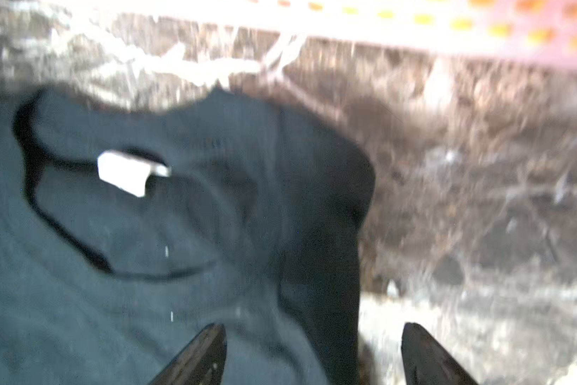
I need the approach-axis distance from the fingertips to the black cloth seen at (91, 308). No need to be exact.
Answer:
around 3 centimetres
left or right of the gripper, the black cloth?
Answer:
left
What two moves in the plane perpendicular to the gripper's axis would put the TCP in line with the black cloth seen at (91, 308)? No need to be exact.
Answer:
left 13 centimetres, down 3 centimetres
